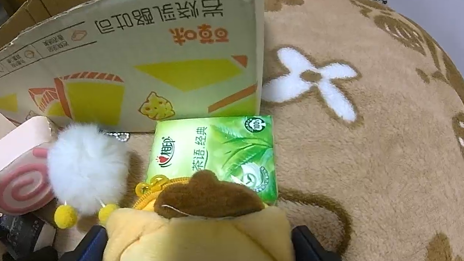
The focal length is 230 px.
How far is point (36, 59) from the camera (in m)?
0.098
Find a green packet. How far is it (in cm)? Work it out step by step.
Position in the image: (234, 147)
Edges: (154, 138), (274, 160)
Span in pixels = √((274 − 154)² + (160 − 138)²) = 122 px
Real span ≈ 7.1 cm
Depth = focal length × real span ÷ span in pixels = 230 × 7.1 ÷ 122 = 13.4 cm
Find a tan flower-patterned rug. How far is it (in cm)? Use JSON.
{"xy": [384, 141], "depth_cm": 13.3}
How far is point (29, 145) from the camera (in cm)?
12.9
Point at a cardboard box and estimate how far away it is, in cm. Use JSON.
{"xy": [152, 32], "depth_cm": 8.6}
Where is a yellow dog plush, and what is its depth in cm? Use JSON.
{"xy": [199, 243], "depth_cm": 8.8}
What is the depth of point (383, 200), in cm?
11.8
